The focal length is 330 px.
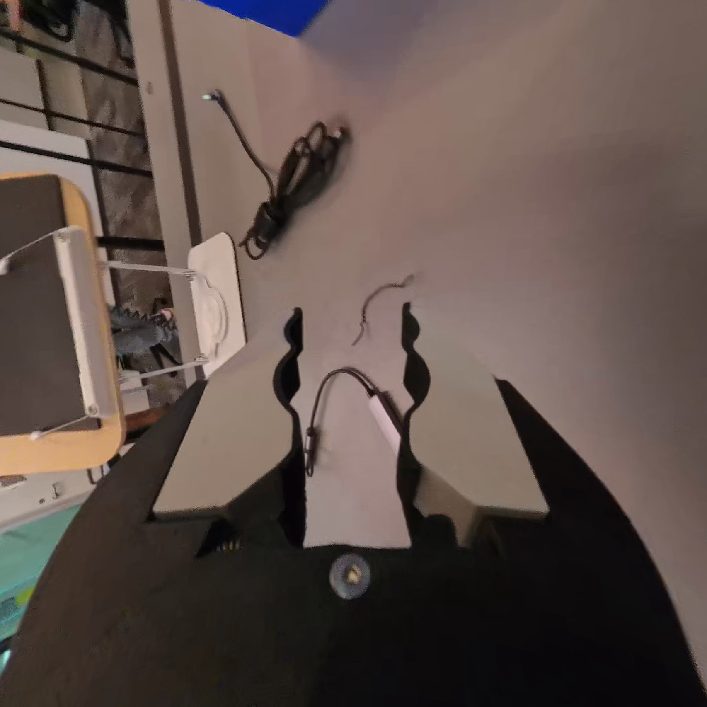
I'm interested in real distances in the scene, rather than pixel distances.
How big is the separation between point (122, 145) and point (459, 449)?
4.17 metres

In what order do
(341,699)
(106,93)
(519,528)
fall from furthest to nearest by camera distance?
(106,93)
(519,528)
(341,699)

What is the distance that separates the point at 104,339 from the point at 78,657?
42.5cm

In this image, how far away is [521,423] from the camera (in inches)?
3.13

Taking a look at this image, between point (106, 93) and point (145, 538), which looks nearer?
point (145, 538)

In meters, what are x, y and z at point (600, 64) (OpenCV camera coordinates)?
(0.124, -0.144, 0.162)

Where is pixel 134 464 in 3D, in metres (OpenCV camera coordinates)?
(-0.046, 0.023, 0.071)

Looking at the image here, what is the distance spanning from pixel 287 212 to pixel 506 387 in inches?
12.43

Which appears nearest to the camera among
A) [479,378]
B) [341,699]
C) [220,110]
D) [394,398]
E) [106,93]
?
[341,699]

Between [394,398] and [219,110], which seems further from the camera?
[219,110]

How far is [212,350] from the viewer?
0.54 metres

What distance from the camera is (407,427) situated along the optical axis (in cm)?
7.9

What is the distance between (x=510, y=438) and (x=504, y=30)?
0.24 metres

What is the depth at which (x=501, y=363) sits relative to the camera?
223mm

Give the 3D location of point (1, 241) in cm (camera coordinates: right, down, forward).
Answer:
(-38.7, -12.4, 36.4)

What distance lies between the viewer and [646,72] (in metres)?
0.15

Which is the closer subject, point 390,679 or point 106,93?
point 390,679

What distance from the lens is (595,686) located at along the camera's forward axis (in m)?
0.04

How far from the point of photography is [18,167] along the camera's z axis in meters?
3.17

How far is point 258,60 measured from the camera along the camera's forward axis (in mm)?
351

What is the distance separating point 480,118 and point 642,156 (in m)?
0.09

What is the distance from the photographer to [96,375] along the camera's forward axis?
1.225 ft

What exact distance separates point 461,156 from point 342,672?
0.26 metres
